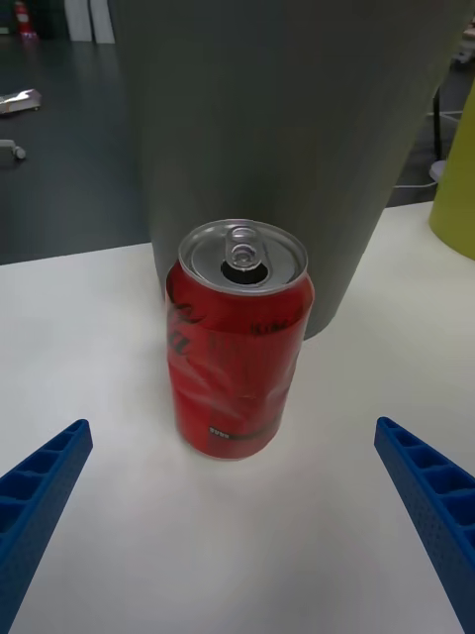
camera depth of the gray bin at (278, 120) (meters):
0.174
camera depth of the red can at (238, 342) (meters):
0.154
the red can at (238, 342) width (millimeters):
61
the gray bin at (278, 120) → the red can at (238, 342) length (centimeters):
10.2
